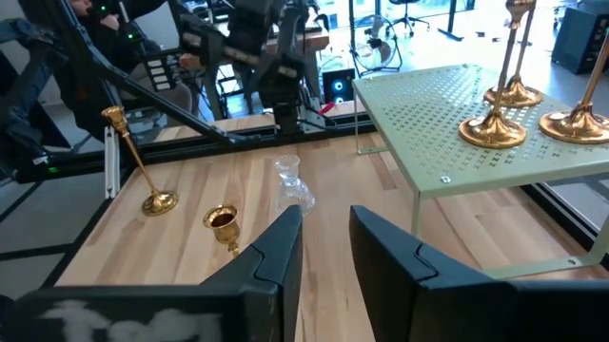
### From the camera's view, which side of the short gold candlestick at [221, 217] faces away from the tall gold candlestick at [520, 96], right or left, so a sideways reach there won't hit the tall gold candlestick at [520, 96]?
left

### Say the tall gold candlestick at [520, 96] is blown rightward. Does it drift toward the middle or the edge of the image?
the edge

